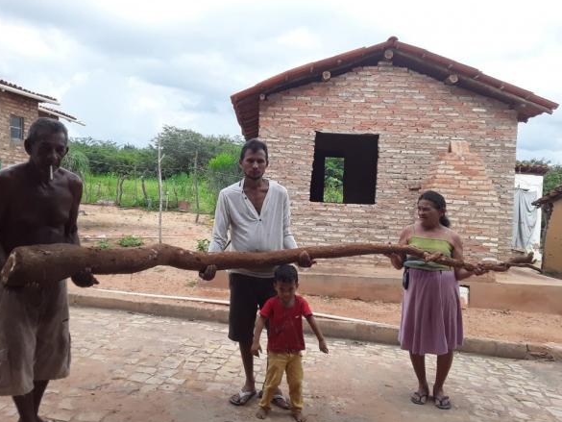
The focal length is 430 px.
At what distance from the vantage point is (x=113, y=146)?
4109 centimetres

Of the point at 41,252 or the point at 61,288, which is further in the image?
the point at 61,288

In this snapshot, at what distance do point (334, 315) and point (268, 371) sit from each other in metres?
2.78

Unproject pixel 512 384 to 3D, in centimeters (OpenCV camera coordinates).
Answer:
(209, 157, 384)

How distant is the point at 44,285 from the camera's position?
2.03 meters

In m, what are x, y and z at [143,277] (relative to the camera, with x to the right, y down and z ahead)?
(-2.52, 1.22, 7.81)

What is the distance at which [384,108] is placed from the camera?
7156mm

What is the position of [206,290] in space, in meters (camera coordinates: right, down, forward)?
(-1.20, 1.27, 6.79)

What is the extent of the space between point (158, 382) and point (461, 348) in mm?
3264

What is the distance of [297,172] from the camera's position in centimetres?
719

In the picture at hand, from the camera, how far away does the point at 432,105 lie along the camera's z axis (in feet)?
23.3

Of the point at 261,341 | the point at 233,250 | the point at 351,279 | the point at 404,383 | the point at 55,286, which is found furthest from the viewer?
the point at 351,279

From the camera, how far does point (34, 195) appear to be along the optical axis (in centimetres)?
225

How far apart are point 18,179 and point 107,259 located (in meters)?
0.62

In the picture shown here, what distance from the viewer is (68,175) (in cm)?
247

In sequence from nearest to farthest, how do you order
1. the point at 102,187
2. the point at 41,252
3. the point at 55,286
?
the point at 41,252 < the point at 55,286 < the point at 102,187

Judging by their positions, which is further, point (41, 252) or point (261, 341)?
point (261, 341)

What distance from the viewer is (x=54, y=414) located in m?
2.80

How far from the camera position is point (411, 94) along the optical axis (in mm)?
7132

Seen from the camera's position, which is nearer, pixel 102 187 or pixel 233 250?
pixel 233 250

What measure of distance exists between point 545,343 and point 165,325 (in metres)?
4.40

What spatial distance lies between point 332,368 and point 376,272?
3271 millimetres

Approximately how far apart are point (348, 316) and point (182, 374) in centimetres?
277
